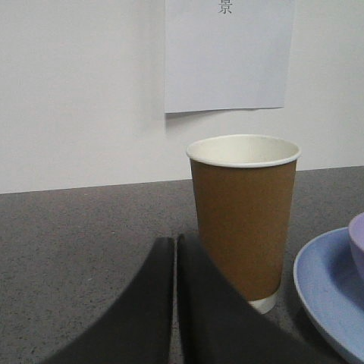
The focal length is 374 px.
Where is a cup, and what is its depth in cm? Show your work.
Location: (244, 220)
Edges: (196, 214), (287, 228)
Span in the image = sqrt((287 - 196)**2 + (228 - 214)**2) = 92 px
True span ~ 6.9 cm
Distance from the camera = focal length * true span / span in the image = 374 * 6.9 / 92 = 28.1 cm
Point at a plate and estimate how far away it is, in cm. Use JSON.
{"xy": [318, 288], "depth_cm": 29.8}
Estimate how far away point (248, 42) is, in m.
0.579
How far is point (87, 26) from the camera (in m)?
0.553
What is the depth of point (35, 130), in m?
0.591
